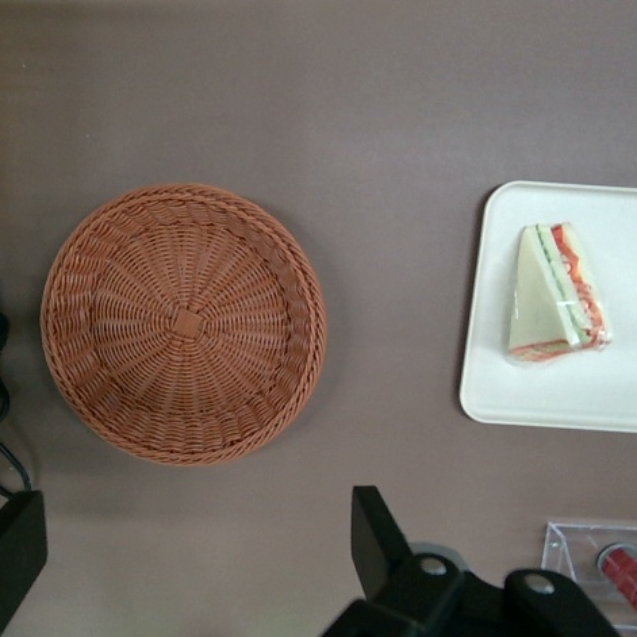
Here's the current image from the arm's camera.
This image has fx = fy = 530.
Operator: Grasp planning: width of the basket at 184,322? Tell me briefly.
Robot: The basket at 184,322: about 29.2cm.
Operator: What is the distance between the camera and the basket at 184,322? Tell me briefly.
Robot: About 57.8cm from the camera.
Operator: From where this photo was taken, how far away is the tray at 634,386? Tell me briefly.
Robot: Maybe 58.4cm.
